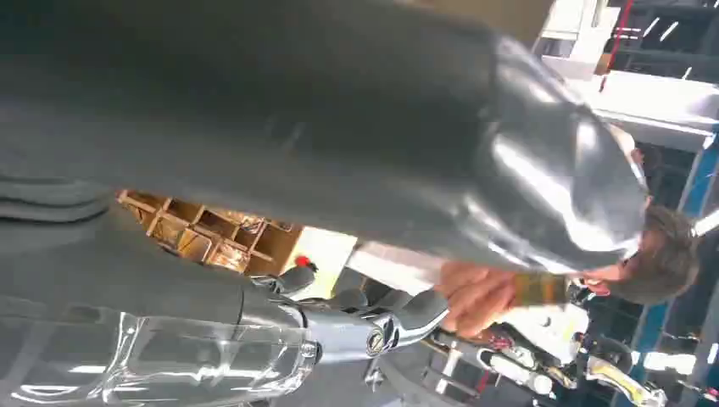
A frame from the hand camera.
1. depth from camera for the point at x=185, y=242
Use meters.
approx. 0.278 meters
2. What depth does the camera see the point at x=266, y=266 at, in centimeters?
approx. 33.0 centimeters
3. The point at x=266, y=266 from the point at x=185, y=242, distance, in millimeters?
approx. 76 millimeters
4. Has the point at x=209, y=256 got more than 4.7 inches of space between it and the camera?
yes
